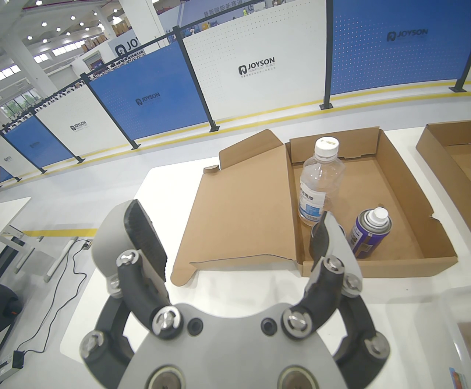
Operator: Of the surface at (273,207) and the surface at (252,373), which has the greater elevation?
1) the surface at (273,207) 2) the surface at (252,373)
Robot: 2) the surface at (252,373)
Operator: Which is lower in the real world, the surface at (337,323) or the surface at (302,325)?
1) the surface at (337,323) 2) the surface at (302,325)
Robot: 1) the surface at (337,323)
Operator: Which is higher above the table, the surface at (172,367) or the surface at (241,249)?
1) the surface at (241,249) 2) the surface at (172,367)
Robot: 2) the surface at (172,367)
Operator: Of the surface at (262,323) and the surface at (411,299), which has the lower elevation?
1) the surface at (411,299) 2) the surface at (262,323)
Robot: 1) the surface at (411,299)
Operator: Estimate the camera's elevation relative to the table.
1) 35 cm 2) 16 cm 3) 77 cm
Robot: 1) 35 cm
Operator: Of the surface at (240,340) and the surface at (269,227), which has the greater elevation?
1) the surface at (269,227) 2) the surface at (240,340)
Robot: 2) the surface at (240,340)
